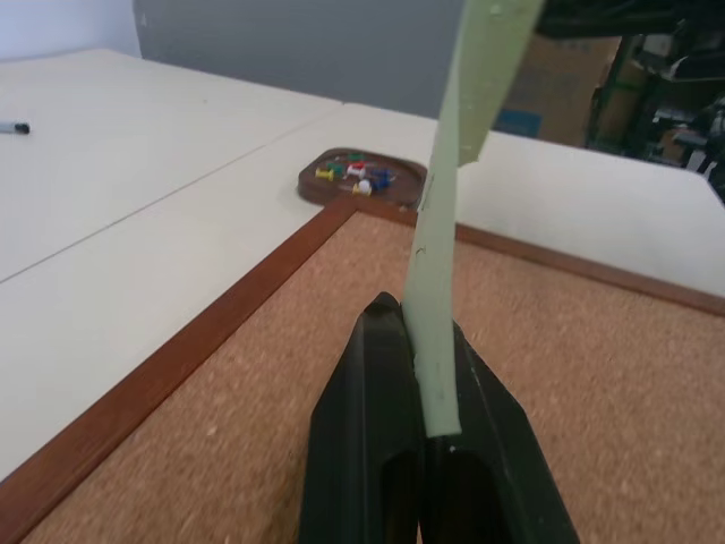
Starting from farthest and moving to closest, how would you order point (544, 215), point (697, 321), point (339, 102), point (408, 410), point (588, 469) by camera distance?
point (339, 102)
point (544, 215)
point (697, 321)
point (588, 469)
point (408, 410)

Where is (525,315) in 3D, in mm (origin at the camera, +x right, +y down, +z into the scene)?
(76, 19, 209)

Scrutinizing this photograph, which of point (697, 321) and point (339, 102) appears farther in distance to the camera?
point (339, 102)

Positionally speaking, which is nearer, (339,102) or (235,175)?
(235,175)

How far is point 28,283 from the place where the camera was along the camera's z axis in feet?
0.703

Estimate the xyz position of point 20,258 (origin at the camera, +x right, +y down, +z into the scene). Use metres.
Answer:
(-0.178, -0.009, 0.229)

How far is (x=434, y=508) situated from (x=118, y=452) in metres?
0.112

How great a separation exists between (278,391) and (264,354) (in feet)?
0.063

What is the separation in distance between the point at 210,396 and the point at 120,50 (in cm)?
76.2

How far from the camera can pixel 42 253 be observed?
236 millimetres

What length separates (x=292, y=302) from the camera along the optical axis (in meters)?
0.199

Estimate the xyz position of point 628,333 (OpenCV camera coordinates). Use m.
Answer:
(0.123, 0.027, 0.206)

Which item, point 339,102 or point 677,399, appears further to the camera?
point 339,102

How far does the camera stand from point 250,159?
1.217 ft

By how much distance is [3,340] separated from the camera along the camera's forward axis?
7.22 inches

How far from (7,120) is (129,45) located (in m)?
0.417

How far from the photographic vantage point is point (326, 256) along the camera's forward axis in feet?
0.764

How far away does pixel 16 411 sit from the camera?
0.157m

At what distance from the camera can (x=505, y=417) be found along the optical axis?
0.064 m

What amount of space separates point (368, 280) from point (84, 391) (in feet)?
0.417

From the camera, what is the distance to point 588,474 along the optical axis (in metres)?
0.143

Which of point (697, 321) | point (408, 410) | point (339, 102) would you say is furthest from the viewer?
point (339, 102)

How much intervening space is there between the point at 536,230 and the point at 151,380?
255mm
